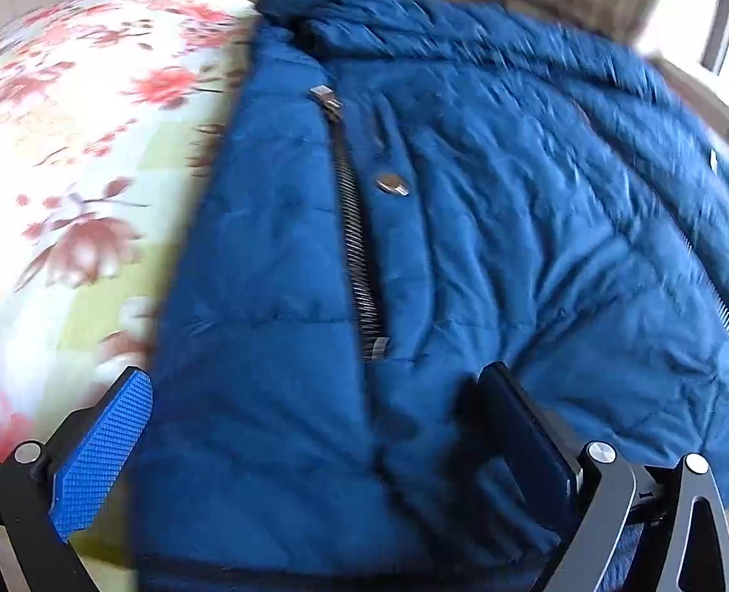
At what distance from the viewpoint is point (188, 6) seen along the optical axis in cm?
34.9

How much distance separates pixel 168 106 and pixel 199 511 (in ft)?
0.841

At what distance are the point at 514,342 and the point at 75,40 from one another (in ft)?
1.294

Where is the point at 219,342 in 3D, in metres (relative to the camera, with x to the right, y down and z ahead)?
(-0.040, 0.014, 0.104)

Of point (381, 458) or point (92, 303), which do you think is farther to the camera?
point (92, 303)

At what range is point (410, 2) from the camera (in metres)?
0.289

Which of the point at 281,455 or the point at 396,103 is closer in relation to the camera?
the point at 281,455

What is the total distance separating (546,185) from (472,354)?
102 mm

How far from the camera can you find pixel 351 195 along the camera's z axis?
15.8 centimetres

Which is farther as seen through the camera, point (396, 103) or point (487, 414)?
point (396, 103)

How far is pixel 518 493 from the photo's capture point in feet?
0.290

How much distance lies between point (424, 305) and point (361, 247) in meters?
0.033

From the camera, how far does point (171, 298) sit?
118mm

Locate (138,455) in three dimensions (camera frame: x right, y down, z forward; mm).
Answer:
(-59, 45, 87)

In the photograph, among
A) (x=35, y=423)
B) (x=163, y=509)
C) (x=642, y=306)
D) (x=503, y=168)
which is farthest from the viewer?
(x=503, y=168)

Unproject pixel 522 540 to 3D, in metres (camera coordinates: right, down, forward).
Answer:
(0.041, 0.061, 0.079)

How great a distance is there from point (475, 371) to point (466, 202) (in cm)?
7.8

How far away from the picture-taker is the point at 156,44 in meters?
0.277

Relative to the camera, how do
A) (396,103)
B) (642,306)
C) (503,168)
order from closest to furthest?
(642,306)
(503,168)
(396,103)

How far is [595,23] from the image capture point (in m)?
0.611

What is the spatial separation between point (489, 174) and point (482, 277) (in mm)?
63

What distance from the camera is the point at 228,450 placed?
8.7 cm

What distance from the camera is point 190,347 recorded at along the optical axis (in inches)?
4.11
